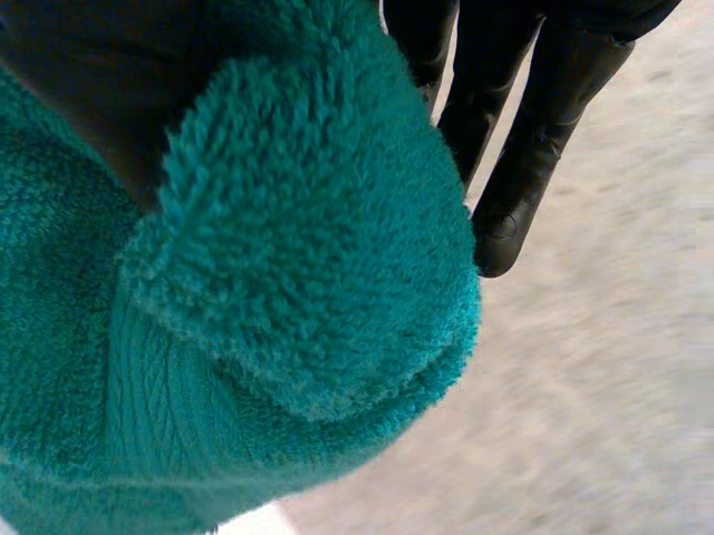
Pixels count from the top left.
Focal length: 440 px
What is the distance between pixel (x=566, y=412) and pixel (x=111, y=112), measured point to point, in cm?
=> It comes to 46.1 centimeters.
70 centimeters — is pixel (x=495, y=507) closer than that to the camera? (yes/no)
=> yes
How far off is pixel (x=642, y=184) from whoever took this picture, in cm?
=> That's 43.6 centimeters.
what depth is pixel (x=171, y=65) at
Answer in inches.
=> Depth: 2.4 inches.
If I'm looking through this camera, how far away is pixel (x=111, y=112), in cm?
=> Approximately 6.1 centimeters.
